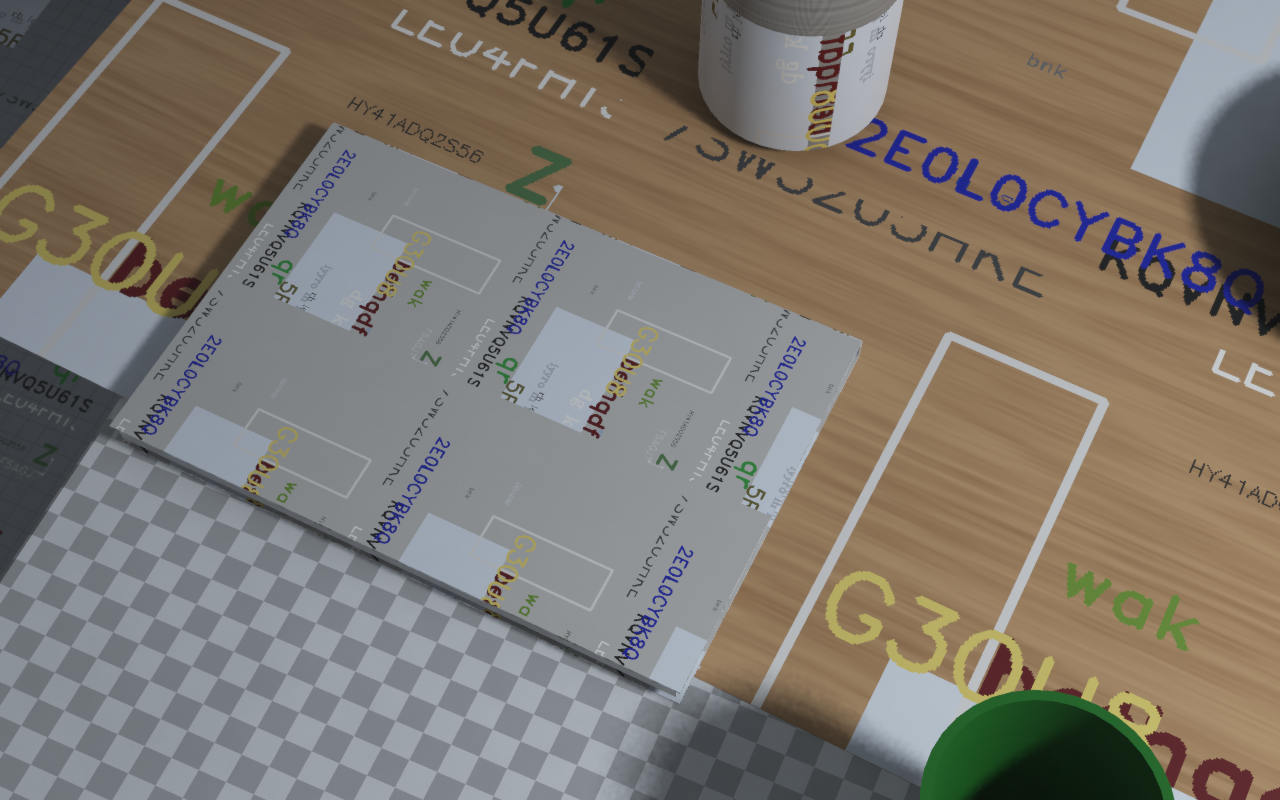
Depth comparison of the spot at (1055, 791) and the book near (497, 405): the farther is the book near (497, 405).
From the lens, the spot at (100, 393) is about 58.6 inches away.
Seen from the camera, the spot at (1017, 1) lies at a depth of 30.1 inches.
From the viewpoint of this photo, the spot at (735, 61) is 27.1 inches away.
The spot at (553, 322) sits 26.4 inches from the camera.
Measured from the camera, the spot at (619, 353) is 26.2 inches away.
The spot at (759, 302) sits 26.6 inches from the camera.
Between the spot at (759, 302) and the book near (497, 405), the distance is 4.0 inches.
